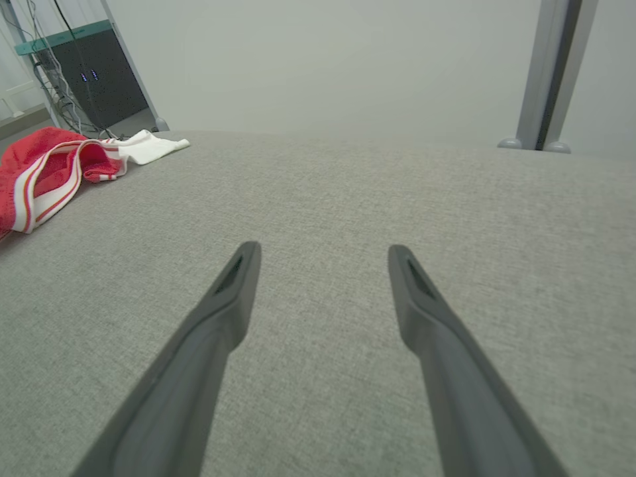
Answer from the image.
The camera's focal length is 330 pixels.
- Estimate how far from the lens the spot at pixel column 24, row 122 is. Measure in inches. Answer in JSON.
- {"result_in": 88.4}
- Estimate how far from the lens the spot at pixel column 462, row 384 is. Measure in inches. Answer in JSON.
- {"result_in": 2.5}
- Estimate how far from the lens the spot at pixel column 420, row 77 is. Measure in inches. Answer in JSON.
- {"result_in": 21.7}
- Estimate how far from the lens the spot at pixel column 513, row 300 is. Measure in inches. Answer in JSON.
- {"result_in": 6.3}
- Estimate how far from the lens the spot at pixel column 448, row 359 is. Measure in inches. Answer in JSON.
- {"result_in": 2.7}
- Estimate how far from the lens the spot at pixel column 48, row 287 is. Measure in inches. Answer in JSON.
- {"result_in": 9.4}
